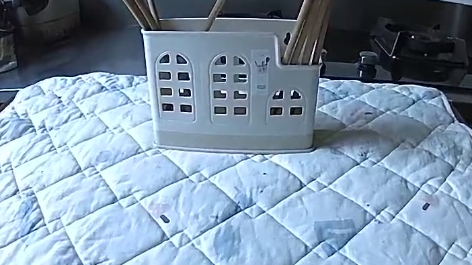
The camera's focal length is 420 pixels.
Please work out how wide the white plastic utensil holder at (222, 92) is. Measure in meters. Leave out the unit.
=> 0.188
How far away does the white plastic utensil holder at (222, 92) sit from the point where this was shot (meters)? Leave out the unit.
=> 0.449
